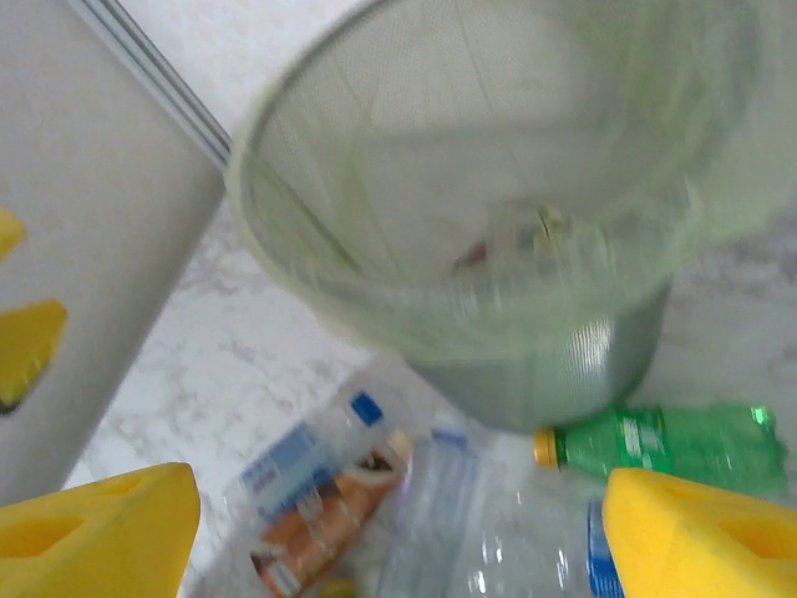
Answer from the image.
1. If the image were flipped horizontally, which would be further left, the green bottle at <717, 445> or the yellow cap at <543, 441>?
The green bottle.
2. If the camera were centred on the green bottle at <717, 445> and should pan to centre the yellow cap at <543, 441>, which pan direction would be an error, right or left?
Right.
